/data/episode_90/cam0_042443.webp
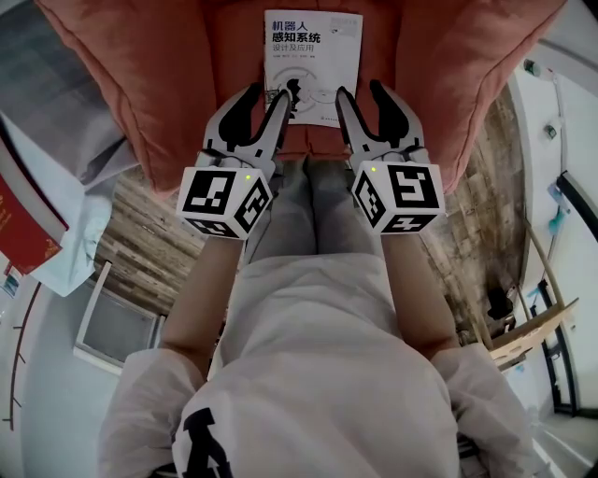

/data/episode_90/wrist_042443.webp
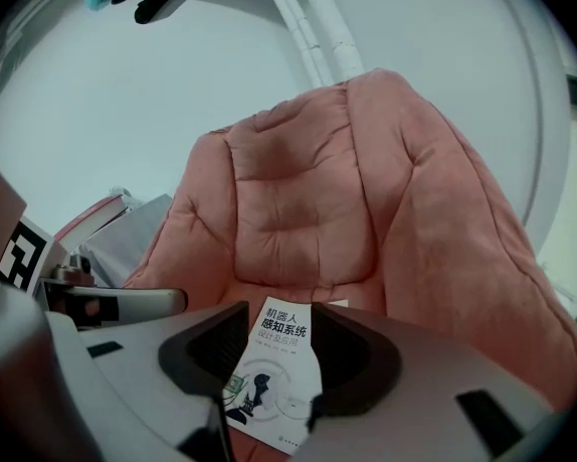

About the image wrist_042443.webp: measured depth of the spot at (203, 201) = 36.6 centimeters.
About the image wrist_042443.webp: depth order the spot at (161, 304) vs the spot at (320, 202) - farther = The spot at (320, 202).
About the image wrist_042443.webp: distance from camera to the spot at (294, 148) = 34.8 centimeters.
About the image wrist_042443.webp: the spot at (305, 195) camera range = 35.8 centimeters.
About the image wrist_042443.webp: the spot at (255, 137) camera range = 36.3 centimeters.
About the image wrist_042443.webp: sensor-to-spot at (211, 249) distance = 34.7 centimeters.
